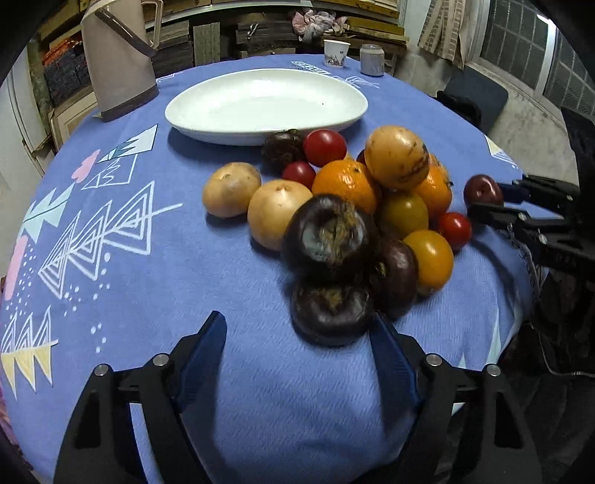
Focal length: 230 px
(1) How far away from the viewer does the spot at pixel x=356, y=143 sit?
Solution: Depth: 8.9 inches.
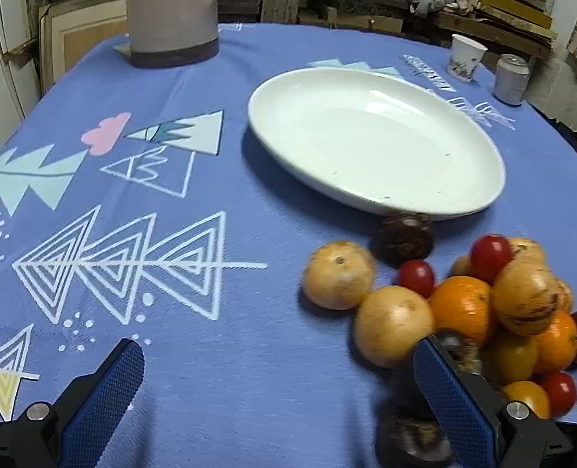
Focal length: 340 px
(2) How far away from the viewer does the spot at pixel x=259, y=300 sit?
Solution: Depth: 7.8 inches.
